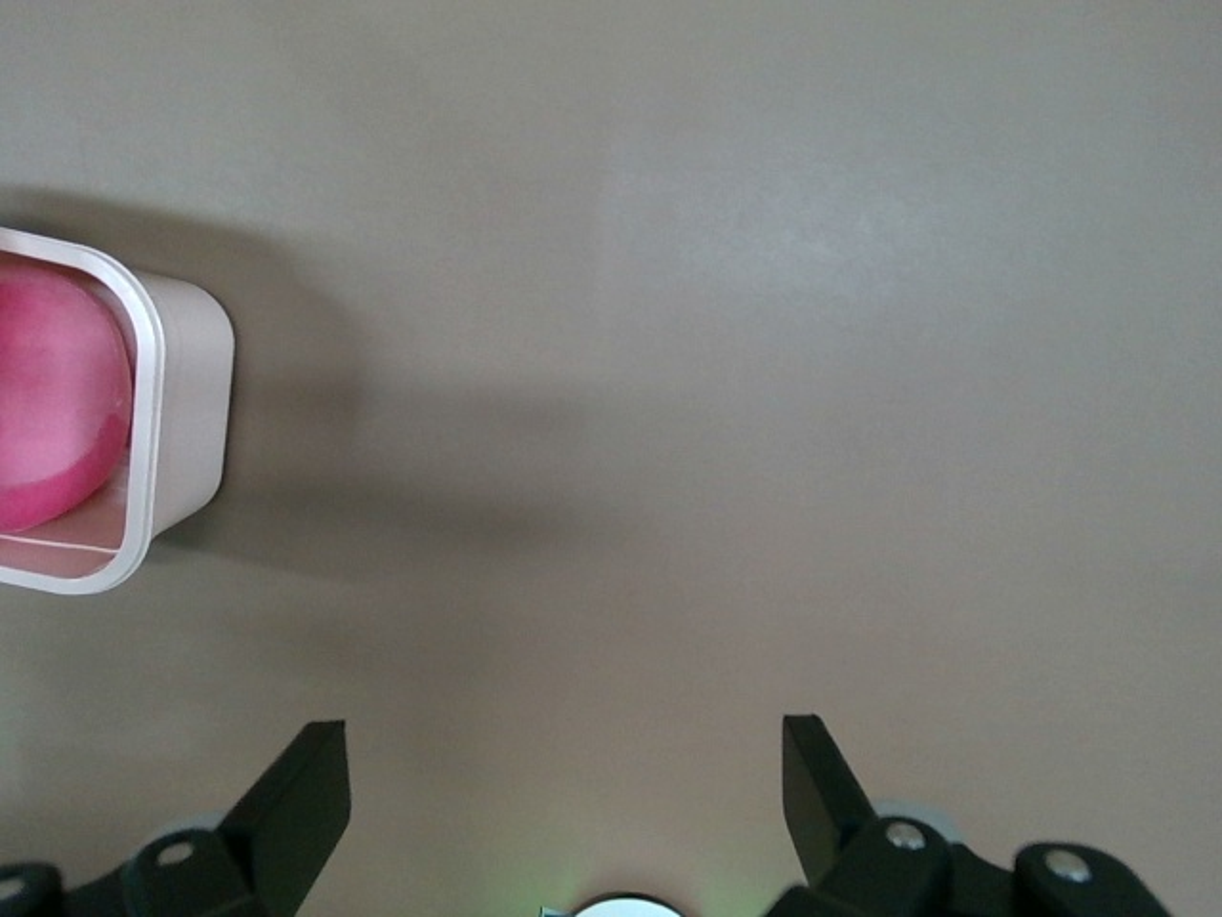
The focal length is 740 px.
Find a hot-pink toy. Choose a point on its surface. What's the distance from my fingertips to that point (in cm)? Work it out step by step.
Where the fingertips would meet: pixel (566, 730), depth ≈ 16.4 cm
Hot-pink toy: pixel (65, 371), depth ≈ 51.7 cm
Forward = object depth − fingertip depth = 51.7 − 16.4 = 35.3 cm
Right of the fingertips ≈ -37.8 cm
Down from the fingertips ≈ -12.3 cm
Distance = √(forward² + right² + down²) = √(35.3² + (-37.8)² + (-12.3)²) = 53.2 cm
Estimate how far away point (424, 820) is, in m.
0.693
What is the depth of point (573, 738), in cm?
66.4
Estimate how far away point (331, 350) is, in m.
0.606
